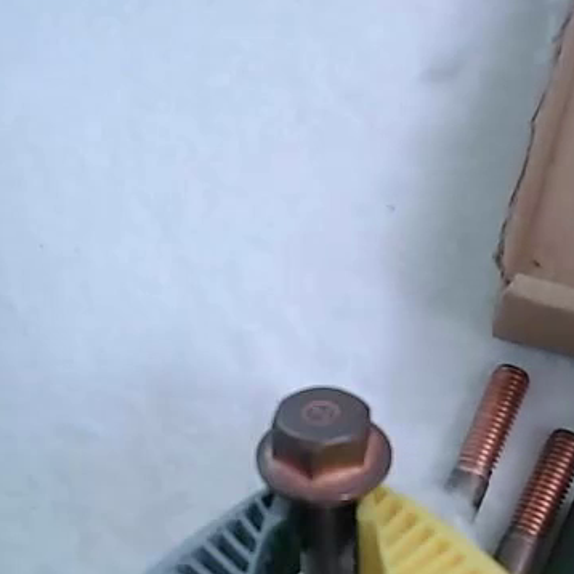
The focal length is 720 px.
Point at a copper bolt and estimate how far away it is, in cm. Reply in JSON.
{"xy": [505, 387], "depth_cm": 18.1}
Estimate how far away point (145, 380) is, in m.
0.20
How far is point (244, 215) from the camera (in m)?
0.20
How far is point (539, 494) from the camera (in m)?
0.17
